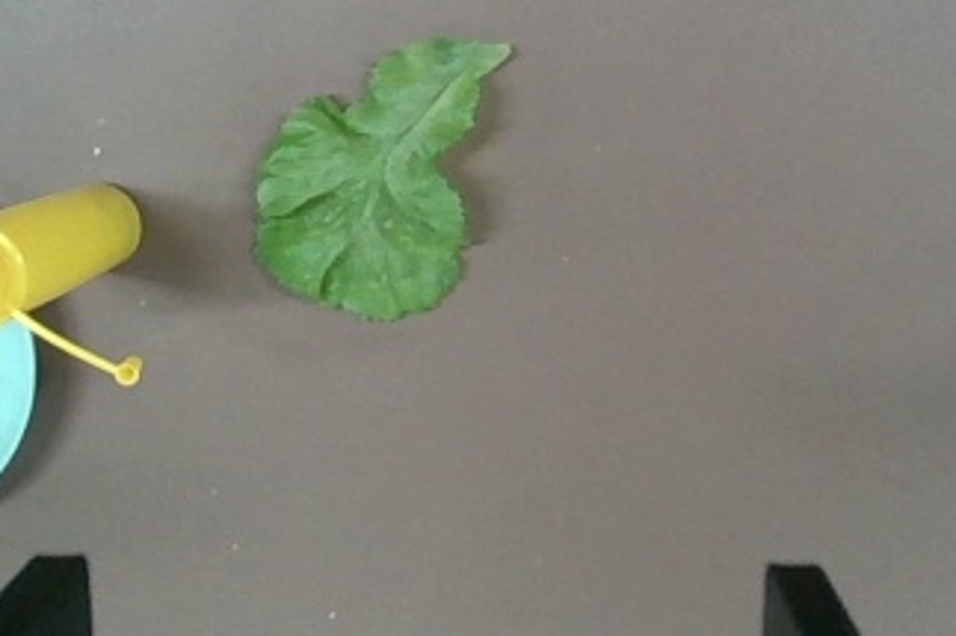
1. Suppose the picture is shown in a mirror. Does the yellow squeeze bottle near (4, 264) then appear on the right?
Yes
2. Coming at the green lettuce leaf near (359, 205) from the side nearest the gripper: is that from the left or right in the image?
Right
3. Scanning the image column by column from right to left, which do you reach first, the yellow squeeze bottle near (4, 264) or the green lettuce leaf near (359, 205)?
The green lettuce leaf
